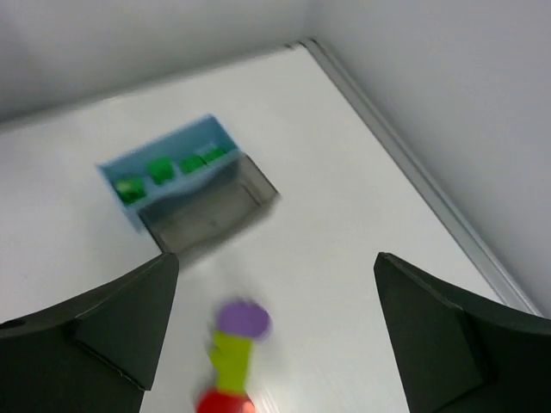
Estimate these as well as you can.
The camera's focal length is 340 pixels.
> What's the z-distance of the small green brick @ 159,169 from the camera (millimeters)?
460 millimeters from the camera.
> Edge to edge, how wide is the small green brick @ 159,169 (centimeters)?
That'd be about 3.1 centimeters.
